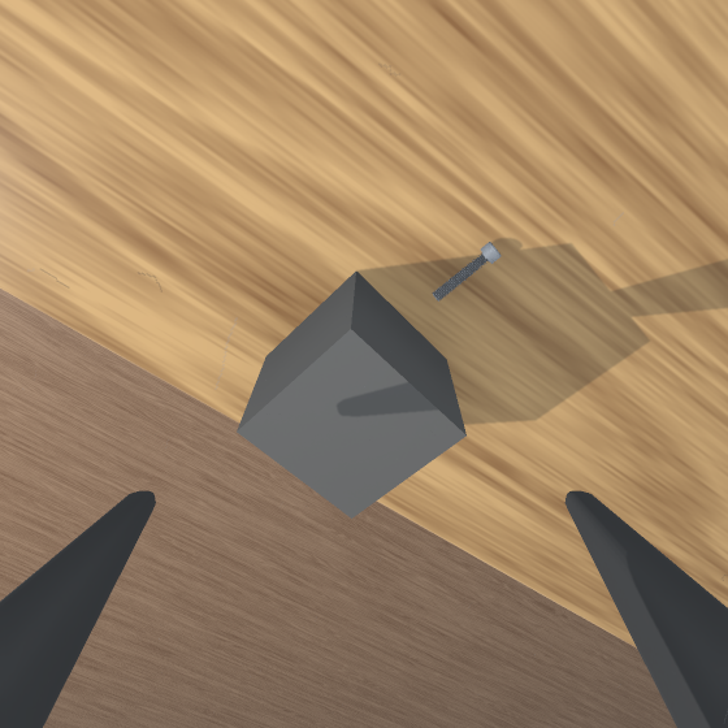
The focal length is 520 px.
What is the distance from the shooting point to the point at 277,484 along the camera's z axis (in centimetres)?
108.3

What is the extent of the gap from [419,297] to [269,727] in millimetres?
1761

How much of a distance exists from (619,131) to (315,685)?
1.601m

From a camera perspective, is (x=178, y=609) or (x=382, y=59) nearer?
(x=382, y=59)

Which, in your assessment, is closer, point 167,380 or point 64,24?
point 64,24

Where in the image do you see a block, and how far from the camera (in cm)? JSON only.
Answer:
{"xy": [354, 399], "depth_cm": 14.5}

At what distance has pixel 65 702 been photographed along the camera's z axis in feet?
4.875

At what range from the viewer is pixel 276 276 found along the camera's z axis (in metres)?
0.178

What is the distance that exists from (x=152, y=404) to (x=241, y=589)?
21.05 inches

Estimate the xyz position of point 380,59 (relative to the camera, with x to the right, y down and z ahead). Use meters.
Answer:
(0.005, -0.086, 0.147)

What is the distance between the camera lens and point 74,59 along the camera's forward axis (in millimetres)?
148

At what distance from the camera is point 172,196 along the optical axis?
0.166 metres

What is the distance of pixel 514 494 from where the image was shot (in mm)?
223

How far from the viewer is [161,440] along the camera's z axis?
1.033 metres

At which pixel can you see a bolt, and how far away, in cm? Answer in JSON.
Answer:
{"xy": [468, 271], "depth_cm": 17.1}

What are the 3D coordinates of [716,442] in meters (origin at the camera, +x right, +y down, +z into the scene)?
(0.141, 0.031, 0.208)

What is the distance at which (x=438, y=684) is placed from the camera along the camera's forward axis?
1.413 m

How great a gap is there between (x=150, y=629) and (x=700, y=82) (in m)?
1.534

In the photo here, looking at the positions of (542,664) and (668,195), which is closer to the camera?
(668,195)
